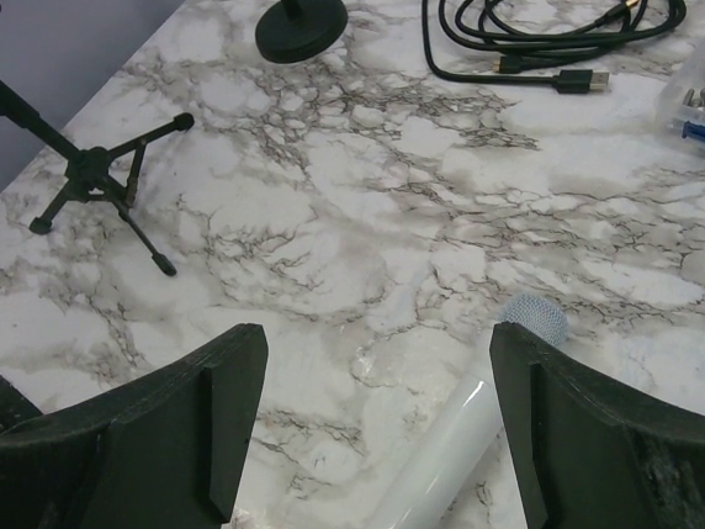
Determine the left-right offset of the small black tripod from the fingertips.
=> left 0.265 metres
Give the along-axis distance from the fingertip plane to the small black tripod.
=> about 0.257 metres
